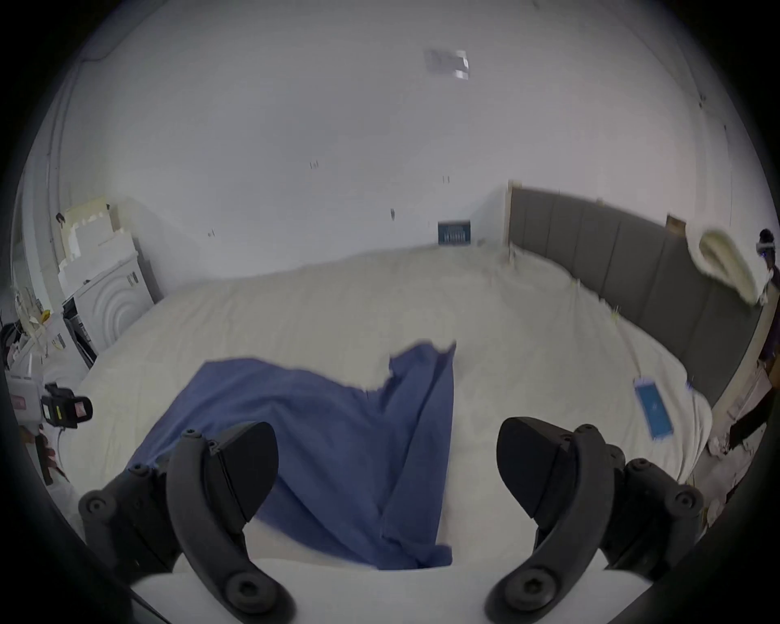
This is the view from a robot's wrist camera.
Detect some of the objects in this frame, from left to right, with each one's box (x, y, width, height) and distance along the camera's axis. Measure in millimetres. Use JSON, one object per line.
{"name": "blue cloth", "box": [128, 343, 327, 226], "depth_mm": 263}
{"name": "dark blue box", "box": [438, 221, 33, 24], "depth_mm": 1111}

